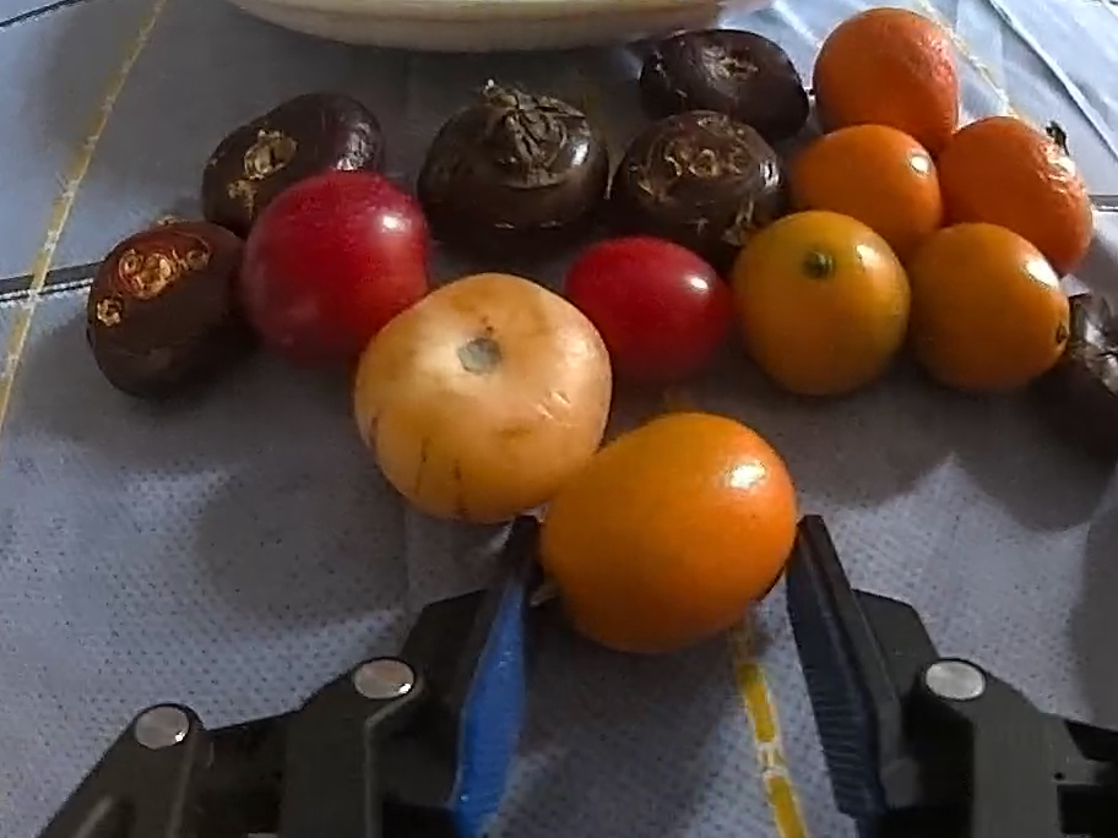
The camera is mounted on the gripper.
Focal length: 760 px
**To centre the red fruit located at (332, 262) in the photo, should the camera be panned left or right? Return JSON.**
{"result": "left"}

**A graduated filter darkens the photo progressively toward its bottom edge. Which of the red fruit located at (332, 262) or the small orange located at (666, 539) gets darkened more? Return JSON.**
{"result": "the small orange"}

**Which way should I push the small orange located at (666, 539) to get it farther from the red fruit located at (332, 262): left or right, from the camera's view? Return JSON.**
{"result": "right"}

